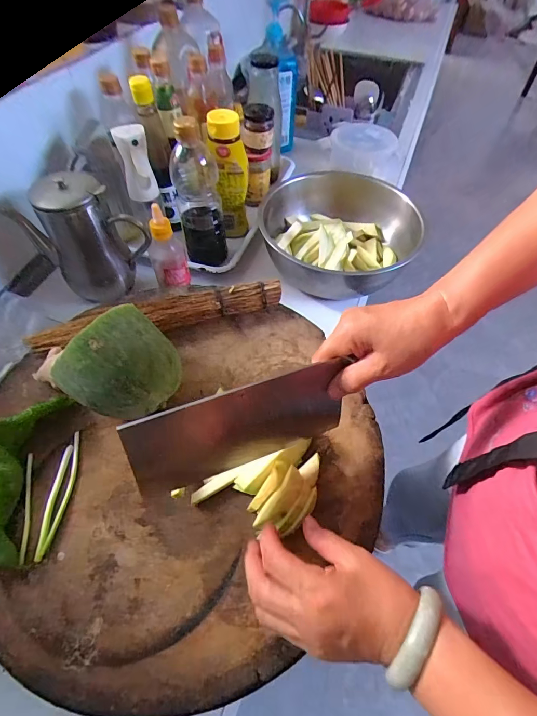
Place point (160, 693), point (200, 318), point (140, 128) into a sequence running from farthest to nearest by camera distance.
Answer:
1. point (140, 128)
2. point (200, 318)
3. point (160, 693)

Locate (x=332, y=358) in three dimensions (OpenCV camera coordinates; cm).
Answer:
(5.7, 0.1, 33.5)

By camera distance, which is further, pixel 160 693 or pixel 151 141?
pixel 151 141

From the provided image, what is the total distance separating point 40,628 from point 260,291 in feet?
1.38

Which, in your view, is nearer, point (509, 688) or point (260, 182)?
point (509, 688)

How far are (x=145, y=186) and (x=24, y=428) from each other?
0.43 metres

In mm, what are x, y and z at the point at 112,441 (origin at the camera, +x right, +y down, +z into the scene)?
(-179, 96, 430)

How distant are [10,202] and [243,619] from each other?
641 mm

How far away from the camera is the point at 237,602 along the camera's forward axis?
0.34m

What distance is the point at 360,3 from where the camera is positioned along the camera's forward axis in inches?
46.44

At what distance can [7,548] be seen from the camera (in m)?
0.35

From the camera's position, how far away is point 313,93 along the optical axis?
99.4 centimetres

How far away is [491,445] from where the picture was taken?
0.34m

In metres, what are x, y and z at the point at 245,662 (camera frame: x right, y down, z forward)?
(-0.019, 0.258, 0.318)

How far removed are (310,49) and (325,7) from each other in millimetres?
137

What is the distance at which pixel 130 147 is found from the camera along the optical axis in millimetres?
571

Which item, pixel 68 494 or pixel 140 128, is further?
pixel 140 128

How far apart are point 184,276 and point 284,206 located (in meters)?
0.25

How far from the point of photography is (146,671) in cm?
31.3

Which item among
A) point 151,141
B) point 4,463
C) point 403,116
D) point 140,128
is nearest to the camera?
point 4,463

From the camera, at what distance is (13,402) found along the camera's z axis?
0.46m

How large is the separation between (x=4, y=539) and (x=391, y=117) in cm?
124.0

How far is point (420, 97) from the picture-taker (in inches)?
44.04
